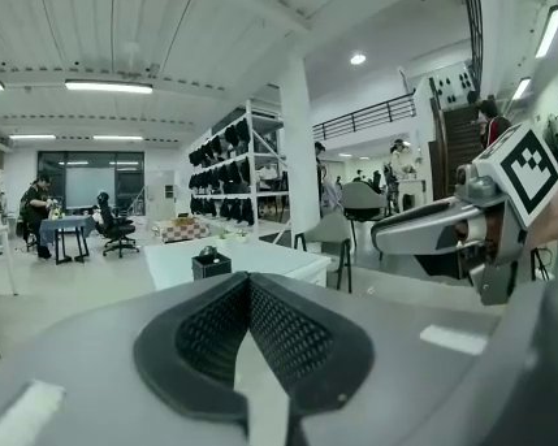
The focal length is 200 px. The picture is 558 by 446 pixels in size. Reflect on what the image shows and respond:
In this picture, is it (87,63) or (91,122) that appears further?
(91,122)

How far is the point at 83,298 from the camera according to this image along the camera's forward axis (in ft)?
4.802

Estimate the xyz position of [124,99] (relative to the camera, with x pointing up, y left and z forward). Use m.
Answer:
(2.073, 2.675, 2.311)

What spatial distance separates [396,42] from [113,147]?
8452 millimetres

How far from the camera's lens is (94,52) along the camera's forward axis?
110.3 cm

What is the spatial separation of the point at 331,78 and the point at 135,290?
27.499 feet

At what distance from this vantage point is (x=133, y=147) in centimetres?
388.8

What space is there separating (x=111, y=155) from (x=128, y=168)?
1.813 ft

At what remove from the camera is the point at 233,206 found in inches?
81.10

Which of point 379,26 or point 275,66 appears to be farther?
point 379,26

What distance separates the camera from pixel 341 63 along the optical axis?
5116 mm

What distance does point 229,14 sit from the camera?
123.0 centimetres

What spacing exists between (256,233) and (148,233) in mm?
3842

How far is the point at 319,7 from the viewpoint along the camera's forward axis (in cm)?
126.2

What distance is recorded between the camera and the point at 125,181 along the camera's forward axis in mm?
3975

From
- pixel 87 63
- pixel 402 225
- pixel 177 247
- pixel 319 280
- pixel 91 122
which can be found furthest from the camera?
pixel 91 122

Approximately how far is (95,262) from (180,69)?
10.688ft

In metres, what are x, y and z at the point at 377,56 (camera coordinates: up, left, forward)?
(5.149, -3.501, 4.766)

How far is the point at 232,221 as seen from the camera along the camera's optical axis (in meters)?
2.441

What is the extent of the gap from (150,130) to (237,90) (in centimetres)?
251.8

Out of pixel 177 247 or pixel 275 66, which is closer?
pixel 177 247

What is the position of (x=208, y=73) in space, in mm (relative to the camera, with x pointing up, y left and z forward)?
(2156, 974, 2193)

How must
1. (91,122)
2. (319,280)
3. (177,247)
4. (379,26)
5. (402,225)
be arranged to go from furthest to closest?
(379,26), (91,122), (177,247), (319,280), (402,225)
